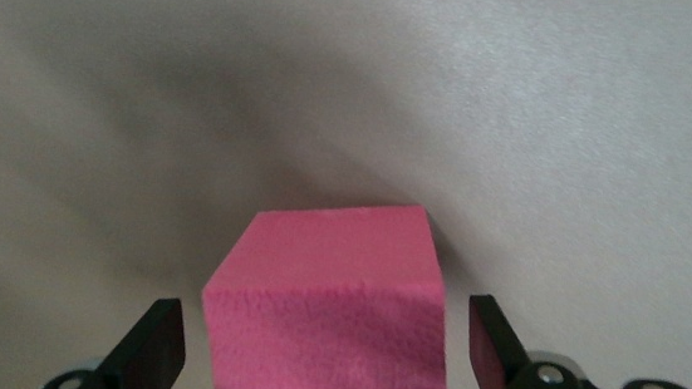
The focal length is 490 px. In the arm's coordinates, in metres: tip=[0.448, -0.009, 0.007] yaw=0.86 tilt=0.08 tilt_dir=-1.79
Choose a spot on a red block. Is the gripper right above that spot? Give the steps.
Red block: pixel (328, 330)
Spot straight below the gripper: (327, 303)
Error right in the picture ≈ 0.006 m
Error up in the picture ≈ 0.019 m (as if seen from straight overhead; perspective puts the point's pixel below the landing spot)
Picture right, in the arm's axes = (cos(yaw), sin(yaw)) = (cos(0.86), sin(0.86)) = (0.652, 0.758)
Picture up, in the arm's axes = (-sin(yaw), cos(yaw)) = (-0.758, 0.652)
Move = error right * picture right + error up * picture up = 0.006 * (0.652, 0.758) + 0.019 * (-0.758, 0.652) = (-0.010, 0.017) m
Goal = tip + move = (0.448, -0.009) + (-0.010, 0.017) = (0.438, 0.008) m
Length of the move = sqrt((-0.010)^2 + 0.017^2) = 0.01972 m
Lined up (within 0.02 m)? 0.01972 < 0.02, so yes
